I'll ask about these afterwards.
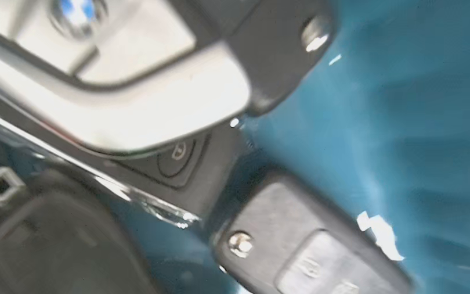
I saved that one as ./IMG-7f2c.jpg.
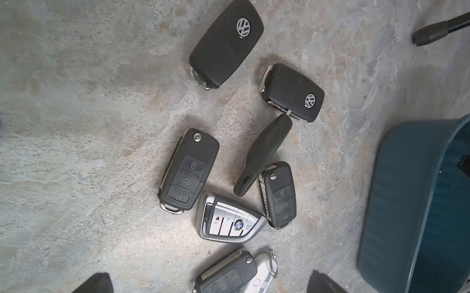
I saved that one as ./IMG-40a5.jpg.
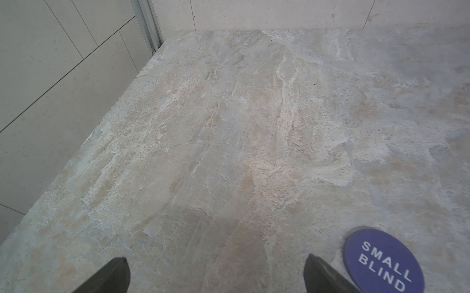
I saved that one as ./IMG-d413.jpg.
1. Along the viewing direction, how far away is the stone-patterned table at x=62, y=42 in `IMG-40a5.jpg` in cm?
12.8 centimetres.
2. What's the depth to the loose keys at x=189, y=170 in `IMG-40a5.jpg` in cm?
16.5 centimetres.
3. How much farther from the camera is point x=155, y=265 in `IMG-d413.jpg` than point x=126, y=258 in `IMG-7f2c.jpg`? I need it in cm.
4.8 centimetres.
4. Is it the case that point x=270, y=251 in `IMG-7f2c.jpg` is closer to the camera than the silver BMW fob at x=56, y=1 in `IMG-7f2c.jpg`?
No.
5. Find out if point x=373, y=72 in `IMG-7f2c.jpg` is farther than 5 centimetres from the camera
Yes.
